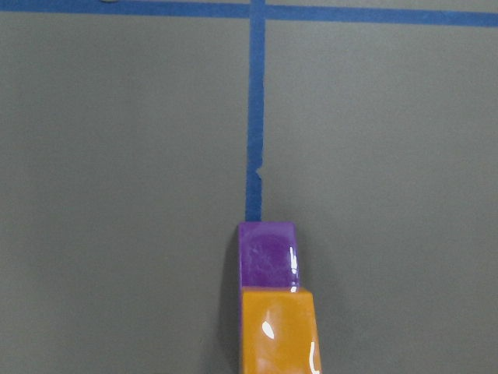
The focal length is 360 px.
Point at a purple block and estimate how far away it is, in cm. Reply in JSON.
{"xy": [267, 243], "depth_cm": 18.9}
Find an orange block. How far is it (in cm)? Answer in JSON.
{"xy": [278, 336], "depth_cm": 15.0}
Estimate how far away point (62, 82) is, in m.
0.222
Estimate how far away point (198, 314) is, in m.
0.209
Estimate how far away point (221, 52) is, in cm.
22.7
